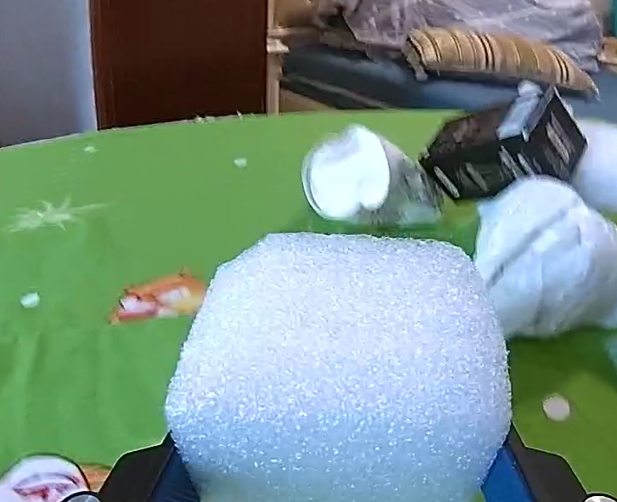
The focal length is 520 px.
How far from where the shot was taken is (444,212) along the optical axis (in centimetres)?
32.5

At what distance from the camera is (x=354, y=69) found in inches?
62.83

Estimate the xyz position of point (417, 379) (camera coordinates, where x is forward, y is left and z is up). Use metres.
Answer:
(0.087, -0.019, -0.022)

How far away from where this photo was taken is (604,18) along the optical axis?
2954mm

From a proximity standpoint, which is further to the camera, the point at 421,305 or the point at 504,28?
the point at 504,28

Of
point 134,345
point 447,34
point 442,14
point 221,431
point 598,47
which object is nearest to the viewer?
point 221,431

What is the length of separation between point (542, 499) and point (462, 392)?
0.02m

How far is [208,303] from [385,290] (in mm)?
35

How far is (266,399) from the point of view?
8.6cm

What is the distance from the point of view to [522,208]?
0.701ft

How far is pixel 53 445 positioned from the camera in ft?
0.54

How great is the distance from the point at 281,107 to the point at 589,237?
5.988 feet

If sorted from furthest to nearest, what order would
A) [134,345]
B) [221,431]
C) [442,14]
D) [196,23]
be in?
[442,14] → [196,23] → [134,345] → [221,431]

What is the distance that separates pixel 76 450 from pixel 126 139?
0.35 metres

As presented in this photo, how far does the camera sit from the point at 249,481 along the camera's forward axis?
3.70 inches

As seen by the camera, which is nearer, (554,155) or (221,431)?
(221,431)

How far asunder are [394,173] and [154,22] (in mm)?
580

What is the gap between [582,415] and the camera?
0.582 ft

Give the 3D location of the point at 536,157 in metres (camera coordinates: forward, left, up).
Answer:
(0.229, -0.107, 0.045)

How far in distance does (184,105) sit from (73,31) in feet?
2.57

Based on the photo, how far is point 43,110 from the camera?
4.400 ft

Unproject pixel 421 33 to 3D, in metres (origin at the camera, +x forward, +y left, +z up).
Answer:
(1.486, -0.336, 0.670)

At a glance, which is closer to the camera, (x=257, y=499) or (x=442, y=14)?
(x=257, y=499)
